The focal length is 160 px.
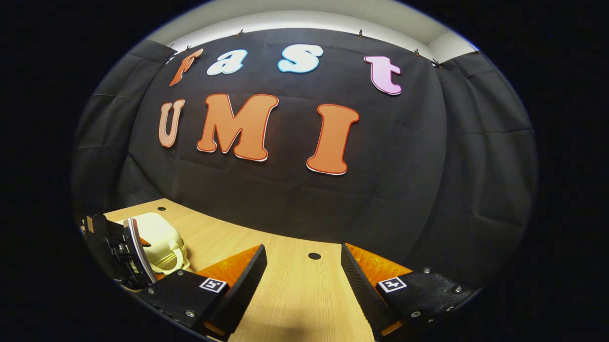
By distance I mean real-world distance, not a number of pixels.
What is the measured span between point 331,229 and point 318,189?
22.5 cm

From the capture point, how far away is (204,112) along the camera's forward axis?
57.1 cm

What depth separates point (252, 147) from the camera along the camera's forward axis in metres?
0.59

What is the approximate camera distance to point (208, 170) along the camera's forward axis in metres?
0.62

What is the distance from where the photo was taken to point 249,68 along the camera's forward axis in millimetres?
539

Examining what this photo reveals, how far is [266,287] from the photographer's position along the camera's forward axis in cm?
32.2

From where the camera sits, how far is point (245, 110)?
563mm

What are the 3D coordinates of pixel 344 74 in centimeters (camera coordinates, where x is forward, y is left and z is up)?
(52.4, -16.7, 45.6)

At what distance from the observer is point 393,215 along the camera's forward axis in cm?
60.5

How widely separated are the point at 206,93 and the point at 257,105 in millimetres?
307

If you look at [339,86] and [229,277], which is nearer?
[229,277]

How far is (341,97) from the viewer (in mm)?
542

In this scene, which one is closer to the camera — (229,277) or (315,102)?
(229,277)

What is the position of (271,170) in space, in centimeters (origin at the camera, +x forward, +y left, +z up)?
(60.9, 13.0, 0.3)

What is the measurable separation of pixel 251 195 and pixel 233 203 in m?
0.11

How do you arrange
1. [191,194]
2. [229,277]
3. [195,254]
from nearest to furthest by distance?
[229,277] → [195,254] → [191,194]

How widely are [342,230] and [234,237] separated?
478 mm

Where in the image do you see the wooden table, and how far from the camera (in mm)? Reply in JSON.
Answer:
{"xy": [290, 295], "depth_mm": 304}
